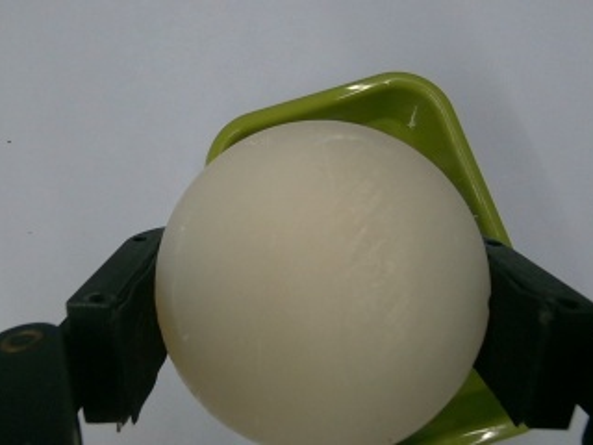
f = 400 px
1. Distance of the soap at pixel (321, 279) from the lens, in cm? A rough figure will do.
7 centimetres
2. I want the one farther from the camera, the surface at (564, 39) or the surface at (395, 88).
the surface at (564, 39)
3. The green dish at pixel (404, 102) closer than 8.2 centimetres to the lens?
nope
